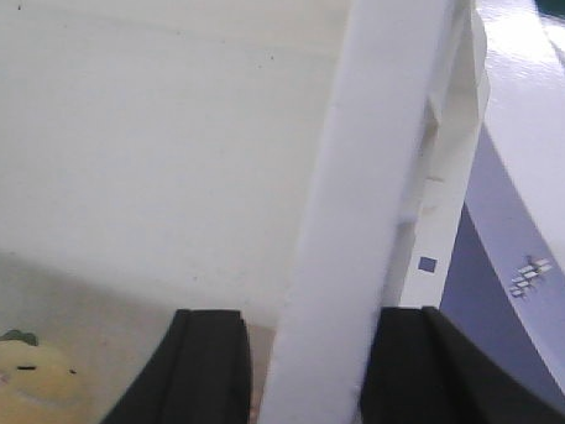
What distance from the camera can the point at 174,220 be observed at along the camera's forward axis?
0.37 metres

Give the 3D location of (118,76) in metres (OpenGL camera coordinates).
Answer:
(-0.102, 0.085, -0.382)

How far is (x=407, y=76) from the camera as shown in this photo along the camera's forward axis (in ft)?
0.31

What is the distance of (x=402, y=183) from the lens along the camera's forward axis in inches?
3.74

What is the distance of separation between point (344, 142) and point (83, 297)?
12.24 inches

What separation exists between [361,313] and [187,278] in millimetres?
277

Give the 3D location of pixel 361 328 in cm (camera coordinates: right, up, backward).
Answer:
(1.2, -1.8, -9.5)

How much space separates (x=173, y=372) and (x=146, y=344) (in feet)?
0.94

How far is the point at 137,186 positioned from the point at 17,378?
12.4 centimetres

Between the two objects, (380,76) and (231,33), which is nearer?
(380,76)

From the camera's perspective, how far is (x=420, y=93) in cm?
9.5

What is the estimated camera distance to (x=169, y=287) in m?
0.36

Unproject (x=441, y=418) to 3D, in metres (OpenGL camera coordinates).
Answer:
(0.022, -0.029, -0.086)

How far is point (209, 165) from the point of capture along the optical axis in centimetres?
36.3

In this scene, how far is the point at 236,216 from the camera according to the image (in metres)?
0.36

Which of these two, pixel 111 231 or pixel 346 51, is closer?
pixel 346 51

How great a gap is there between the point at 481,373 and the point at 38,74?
1.225ft

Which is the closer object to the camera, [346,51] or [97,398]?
[346,51]

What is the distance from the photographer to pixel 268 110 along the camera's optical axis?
1.174 ft

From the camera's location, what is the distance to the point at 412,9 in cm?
9.5
